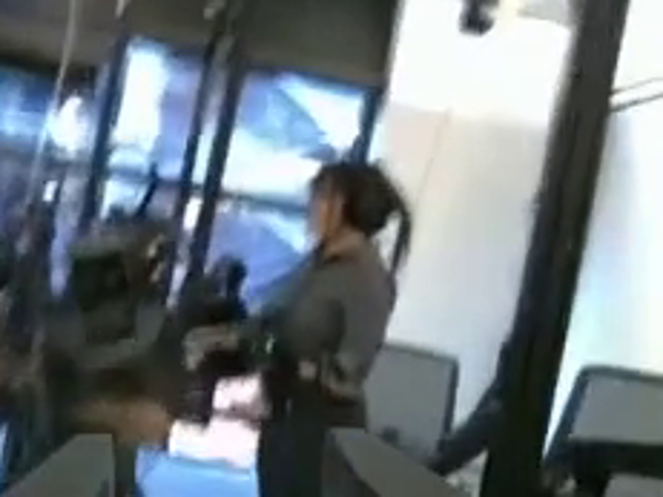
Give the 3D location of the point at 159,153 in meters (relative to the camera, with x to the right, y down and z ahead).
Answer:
(-0.850, -0.465, 4.526)

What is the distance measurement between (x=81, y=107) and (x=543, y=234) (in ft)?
12.910

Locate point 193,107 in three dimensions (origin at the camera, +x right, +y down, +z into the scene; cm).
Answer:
(-68.5, -68.7, 456.6)

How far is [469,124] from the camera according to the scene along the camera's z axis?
506.8cm

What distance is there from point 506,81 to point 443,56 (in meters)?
0.354

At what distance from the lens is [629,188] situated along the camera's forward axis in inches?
174.79

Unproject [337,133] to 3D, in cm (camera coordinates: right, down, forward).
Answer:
(0.4, -58.2, 491.0)

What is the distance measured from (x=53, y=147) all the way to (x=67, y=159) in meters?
0.090

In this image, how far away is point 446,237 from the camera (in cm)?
501.3

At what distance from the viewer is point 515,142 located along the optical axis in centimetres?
511.3

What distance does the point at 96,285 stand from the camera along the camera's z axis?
0.632 meters

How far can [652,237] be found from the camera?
4.106m

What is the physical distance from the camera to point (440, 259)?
4.999 meters

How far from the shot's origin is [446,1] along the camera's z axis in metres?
5.079

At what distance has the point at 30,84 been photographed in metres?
4.407
